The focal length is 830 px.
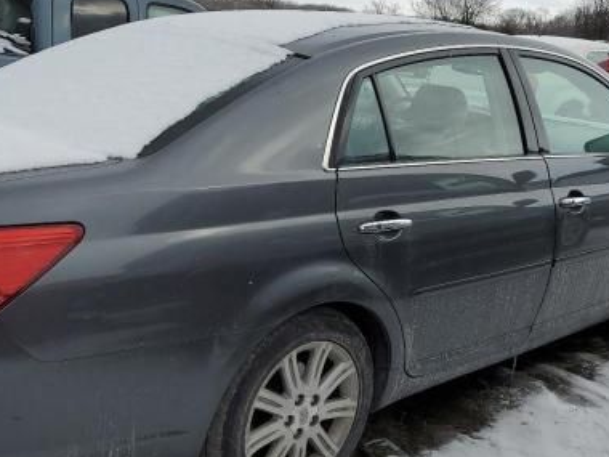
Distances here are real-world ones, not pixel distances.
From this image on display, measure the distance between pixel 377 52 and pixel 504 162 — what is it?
2.32 feet

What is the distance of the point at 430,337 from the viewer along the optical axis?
2944 millimetres

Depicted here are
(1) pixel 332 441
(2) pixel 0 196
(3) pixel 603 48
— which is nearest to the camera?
(2) pixel 0 196

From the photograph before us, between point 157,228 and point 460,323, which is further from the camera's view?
point 460,323

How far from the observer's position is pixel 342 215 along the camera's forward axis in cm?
256

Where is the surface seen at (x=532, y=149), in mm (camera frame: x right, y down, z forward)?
(897, -309, 3366)

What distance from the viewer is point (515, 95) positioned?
3366 mm

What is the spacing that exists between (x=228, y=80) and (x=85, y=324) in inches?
36.3

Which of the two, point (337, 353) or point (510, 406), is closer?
point (337, 353)

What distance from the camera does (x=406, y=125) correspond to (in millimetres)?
2882

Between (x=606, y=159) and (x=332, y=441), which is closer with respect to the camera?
(x=332, y=441)

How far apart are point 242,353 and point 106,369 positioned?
16.5 inches

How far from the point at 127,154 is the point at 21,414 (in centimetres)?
73

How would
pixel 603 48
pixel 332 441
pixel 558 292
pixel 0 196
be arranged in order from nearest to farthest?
pixel 0 196 → pixel 332 441 → pixel 558 292 → pixel 603 48

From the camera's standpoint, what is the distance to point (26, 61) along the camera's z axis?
10.3 ft

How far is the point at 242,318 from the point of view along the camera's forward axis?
90.5 inches

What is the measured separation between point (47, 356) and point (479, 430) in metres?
1.97

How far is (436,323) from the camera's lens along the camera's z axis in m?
2.94

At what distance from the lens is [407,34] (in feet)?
9.89

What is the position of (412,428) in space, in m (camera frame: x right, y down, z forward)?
(0.43, 0.80, 3.34)

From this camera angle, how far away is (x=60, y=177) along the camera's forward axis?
2.07 meters

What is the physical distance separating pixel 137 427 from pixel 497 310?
1565 mm

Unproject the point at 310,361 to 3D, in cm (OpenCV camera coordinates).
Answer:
(2, 41, 258)
